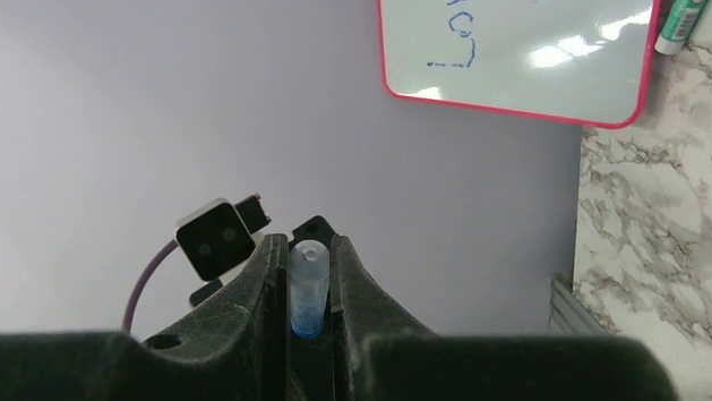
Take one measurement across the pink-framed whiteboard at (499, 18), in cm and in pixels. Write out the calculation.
Actual span ≈ 29.1 cm
Endpoints: (379, 18), (657, 18)
Apparent span = 657 − 379 = 278 px
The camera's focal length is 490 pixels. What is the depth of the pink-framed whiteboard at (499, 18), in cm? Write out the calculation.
Distance from the camera = focal length × actual span / apparent span = 490 × 29.1 / 278 = 51.3 cm
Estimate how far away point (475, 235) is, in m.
0.699
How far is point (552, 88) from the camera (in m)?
0.495
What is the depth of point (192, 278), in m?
0.710
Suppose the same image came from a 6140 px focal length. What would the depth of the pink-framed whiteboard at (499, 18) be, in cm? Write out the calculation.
Distance from the camera = focal length × actual span / apparent span = 6140 × 29.1 / 278 = 642.7 cm
